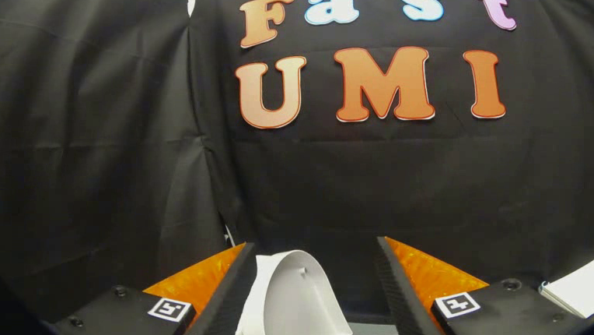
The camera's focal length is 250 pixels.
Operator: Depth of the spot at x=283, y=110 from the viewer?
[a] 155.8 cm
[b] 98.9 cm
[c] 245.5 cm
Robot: [b] 98.9 cm
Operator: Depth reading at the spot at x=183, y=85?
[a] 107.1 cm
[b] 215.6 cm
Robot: [a] 107.1 cm
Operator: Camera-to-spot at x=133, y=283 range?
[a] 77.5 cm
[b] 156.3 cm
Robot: [a] 77.5 cm
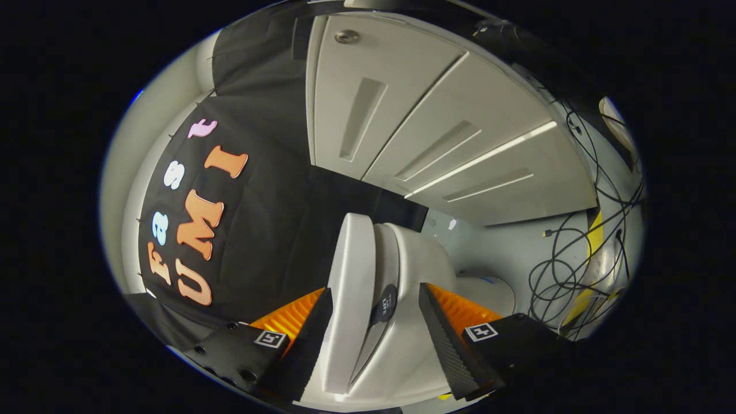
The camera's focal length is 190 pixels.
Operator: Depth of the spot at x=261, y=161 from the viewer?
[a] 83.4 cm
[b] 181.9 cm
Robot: [a] 83.4 cm
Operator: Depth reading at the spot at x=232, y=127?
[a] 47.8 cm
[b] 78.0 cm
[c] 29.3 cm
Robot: [b] 78.0 cm
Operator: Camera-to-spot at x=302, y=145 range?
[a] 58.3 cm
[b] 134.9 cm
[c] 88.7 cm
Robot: [c] 88.7 cm
